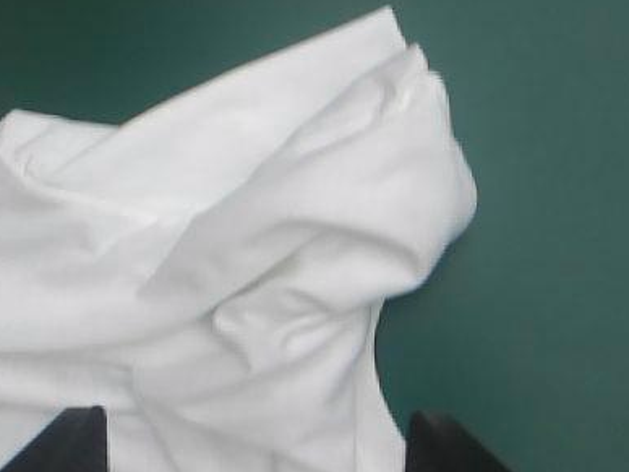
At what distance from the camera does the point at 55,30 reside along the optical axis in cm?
36.4

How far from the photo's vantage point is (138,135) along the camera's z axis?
1.157 ft

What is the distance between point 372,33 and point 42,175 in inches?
6.25

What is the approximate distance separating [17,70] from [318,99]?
141 millimetres

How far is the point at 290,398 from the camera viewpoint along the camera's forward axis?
329 millimetres

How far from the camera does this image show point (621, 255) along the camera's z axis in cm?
32.5

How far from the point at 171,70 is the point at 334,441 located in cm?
17.6

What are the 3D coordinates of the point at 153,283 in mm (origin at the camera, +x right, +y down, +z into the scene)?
(-70, 20, 342)

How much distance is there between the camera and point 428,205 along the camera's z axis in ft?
1.077

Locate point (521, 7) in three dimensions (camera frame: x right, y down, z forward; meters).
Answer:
(0.084, -0.094, 0.342)

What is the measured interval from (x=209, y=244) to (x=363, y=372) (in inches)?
3.33

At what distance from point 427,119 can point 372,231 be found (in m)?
0.052

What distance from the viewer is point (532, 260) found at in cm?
32.8

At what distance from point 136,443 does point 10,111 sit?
0.162 metres

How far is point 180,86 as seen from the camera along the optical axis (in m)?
0.354

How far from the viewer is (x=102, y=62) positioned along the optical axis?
1.180 ft

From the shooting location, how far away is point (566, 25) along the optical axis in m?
0.339

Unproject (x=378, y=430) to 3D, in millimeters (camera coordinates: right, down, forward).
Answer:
(26, 79, 325)
